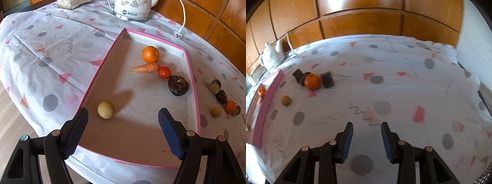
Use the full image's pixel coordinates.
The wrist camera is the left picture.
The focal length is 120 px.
- Find the depth of the tray near [103, 66].
A. 211 millimeters
B. 103 millimeters
C. 50 millimeters
D. 431 millimeters
- A
- What does the round fruit near [106, 109] measure across?
A. 8 millimeters
B. 5 millimeters
C. 14 millimeters
D. 25 millimeters
- D
- Which one's further back, the round fruit near [106, 109] or the tomato near [164, 72]?
A. the tomato
B. the round fruit
- A
